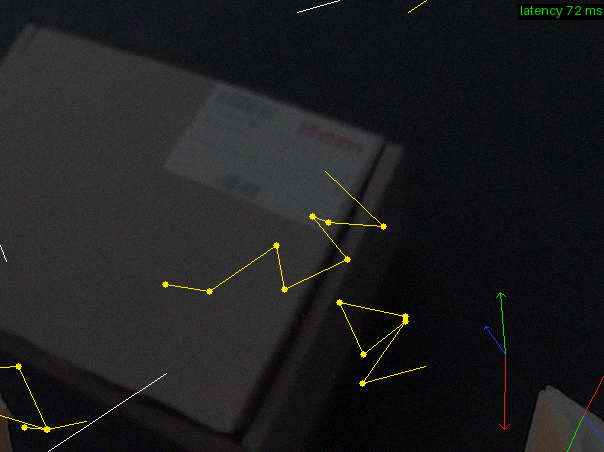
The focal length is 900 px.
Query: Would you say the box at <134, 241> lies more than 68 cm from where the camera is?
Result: No
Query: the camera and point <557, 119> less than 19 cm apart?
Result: No
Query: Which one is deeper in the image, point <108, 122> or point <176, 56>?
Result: Point <176, 56>
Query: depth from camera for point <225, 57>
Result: Around 47 cm
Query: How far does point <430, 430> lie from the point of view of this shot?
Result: Around 38 cm
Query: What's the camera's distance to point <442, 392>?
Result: Around 39 cm
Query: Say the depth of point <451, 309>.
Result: Around 40 cm
